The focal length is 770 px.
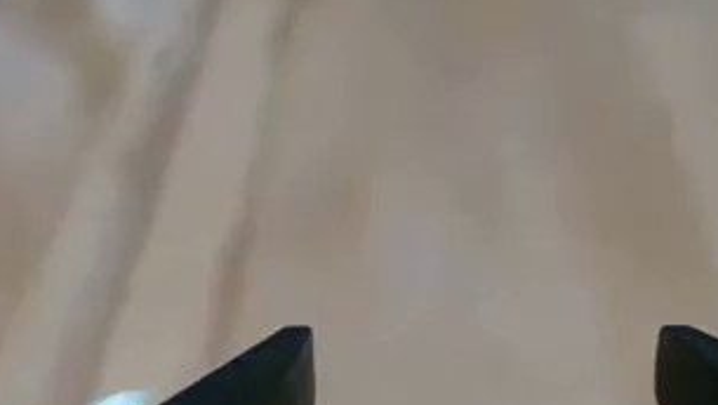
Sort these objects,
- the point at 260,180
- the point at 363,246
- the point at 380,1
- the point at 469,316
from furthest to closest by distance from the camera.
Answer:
1. the point at 380,1
2. the point at 260,180
3. the point at 363,246
4. the point at 469,316

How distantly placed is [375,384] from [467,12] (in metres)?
0.243

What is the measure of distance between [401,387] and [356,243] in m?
0.073

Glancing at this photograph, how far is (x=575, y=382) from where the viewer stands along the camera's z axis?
25.2 cm

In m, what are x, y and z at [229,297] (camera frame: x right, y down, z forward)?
(-0.051, 0.038, 0.307)

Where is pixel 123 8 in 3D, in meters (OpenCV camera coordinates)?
(-0.150, -0.124, 0.499)

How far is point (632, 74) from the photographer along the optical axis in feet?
1.197

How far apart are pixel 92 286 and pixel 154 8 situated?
9.12 inches

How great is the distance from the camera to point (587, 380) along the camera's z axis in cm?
25.2

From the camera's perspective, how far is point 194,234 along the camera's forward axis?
1.106ft

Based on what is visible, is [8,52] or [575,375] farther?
[8,52]

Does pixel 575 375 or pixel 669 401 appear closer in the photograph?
pixel 669 401

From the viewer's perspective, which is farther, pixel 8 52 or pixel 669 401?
pixel 8 52

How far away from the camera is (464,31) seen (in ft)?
1.363

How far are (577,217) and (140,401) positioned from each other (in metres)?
0.184

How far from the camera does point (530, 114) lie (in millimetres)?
356

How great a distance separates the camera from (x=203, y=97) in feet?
1.353

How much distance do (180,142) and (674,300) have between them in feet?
0.805

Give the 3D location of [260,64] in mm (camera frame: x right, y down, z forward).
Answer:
(-54, -76, 426)

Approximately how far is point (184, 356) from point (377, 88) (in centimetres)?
17.3

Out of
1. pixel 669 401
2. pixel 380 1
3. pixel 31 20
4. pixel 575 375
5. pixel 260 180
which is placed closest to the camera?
pixel 669 401

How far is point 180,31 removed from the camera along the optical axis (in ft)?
1.527

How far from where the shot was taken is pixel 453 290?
0.952 ft
